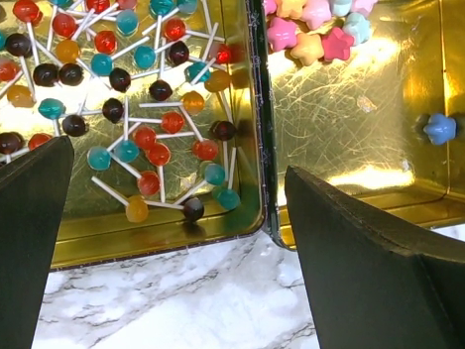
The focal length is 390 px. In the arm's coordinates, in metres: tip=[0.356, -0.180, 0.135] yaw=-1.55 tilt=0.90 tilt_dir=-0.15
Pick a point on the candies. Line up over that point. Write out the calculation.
Candies: pixel (318, 19)
Going straight down, the gripper lands at: (148, 158)
Gap right in the image: about 0.116 m
Gap up in the image: about 0.094 m
Image right, in the arm's axes = (cos(yaw), sin(yaw)) = (cos(-1.55), sin(-1.55)) = (0.021, -1.000)
Image up, in the arm's axes = (-sin(yaw), cos(yaw)) = (1.000, 0.021)
Move = gap right * image right + gap up * image up = 0.116 * (0.021, -1.000) + 0.094 * (1.000, 0.021) = (0.096, -0.114) m
Goal = tip + move = (0.356, -0.180) + (0.096, -0.114) = (0.452, -0.294) m
Distance to move = sqrt(0.096^2 + (-0.114)^2) = 0.149 m
Already lined up (within 0.02 m)? 0.149 >= 0.02, so no
